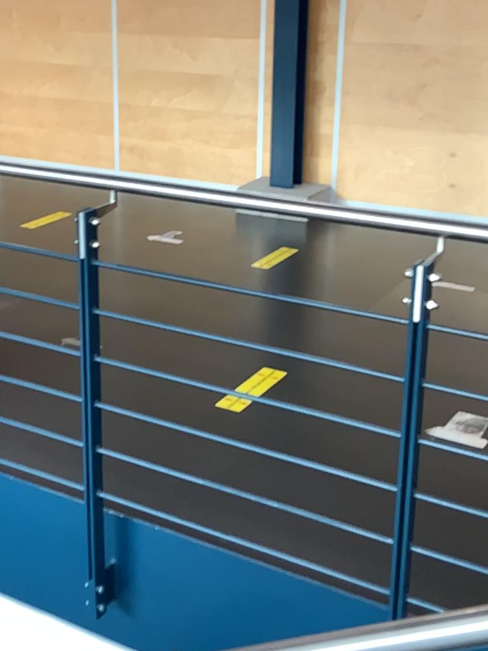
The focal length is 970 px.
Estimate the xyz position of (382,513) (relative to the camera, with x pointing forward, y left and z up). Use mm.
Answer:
(2802, -385, -525)

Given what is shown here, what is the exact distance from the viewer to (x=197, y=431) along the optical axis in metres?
3.25

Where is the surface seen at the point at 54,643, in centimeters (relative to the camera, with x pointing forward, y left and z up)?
(313, 60, -101)

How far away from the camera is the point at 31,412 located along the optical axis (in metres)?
3.37

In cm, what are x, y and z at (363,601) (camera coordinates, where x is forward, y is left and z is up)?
(256, -30, -70)

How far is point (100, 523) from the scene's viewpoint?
2922 millimetres

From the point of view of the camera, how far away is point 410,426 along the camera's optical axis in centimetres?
219

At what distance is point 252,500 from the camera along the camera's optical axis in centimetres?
287

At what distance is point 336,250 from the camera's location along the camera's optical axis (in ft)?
15.7

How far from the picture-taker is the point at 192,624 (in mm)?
2801

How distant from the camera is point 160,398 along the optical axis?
3473mm

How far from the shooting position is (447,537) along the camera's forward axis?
2633mm
